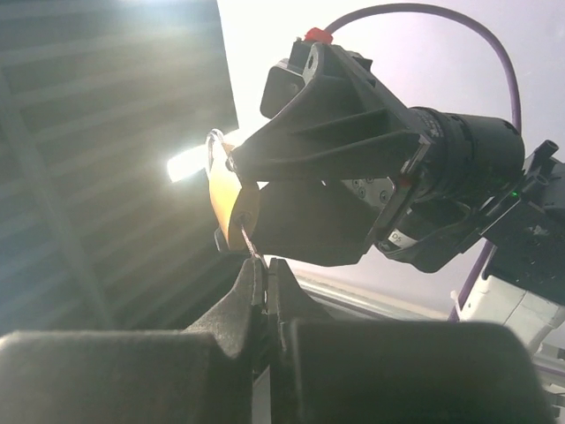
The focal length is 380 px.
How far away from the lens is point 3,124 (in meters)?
1.65

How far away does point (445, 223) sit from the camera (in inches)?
10.73

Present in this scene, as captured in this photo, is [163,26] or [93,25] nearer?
[93,25]

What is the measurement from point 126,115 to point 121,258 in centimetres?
83.6

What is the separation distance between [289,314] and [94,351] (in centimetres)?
5.7

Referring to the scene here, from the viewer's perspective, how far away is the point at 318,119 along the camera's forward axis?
17.8 cm

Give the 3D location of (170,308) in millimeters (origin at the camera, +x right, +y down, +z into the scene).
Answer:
(-779, 673, 2635)

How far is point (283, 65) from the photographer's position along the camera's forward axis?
275mm

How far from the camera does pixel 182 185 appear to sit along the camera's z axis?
8.409 ft

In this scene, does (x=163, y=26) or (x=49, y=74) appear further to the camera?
(x=163, y=26)

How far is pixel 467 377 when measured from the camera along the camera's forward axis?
1.24 inches

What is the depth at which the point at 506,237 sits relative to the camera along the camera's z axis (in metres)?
0.24

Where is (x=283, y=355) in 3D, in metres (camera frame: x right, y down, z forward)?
(0.000, 0.016, 0.042)

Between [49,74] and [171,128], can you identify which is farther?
[171,128]

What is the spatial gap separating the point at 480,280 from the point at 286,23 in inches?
22.34

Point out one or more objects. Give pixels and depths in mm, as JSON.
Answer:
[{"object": "thin key", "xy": [248, 241], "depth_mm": 160}]

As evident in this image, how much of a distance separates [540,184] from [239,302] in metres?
0.23

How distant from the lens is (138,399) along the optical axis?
0.03 m
